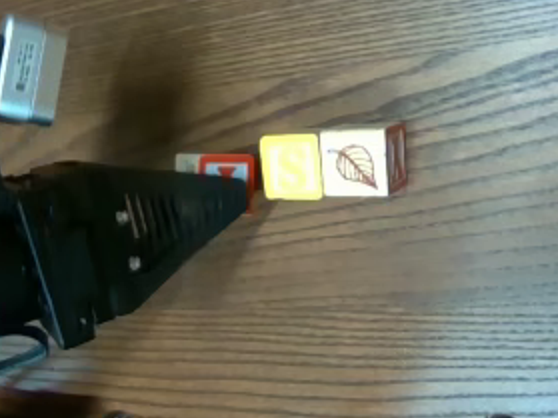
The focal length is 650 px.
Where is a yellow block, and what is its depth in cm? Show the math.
Location: (291, 151)
Edges: (292, 135), (292, 199)
Span in pixels = 199 - 135 = 64 px
Actual span ~ 3.0 cm
Depth = focal length * actual span / span in pixels = 650 * 3.0 / 64 = 30.5 cm
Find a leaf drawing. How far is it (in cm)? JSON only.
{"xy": [357, 165], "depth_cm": 28.4}
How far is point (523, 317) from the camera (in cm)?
29.7
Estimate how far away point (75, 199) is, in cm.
25.5
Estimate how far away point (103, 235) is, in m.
0.266
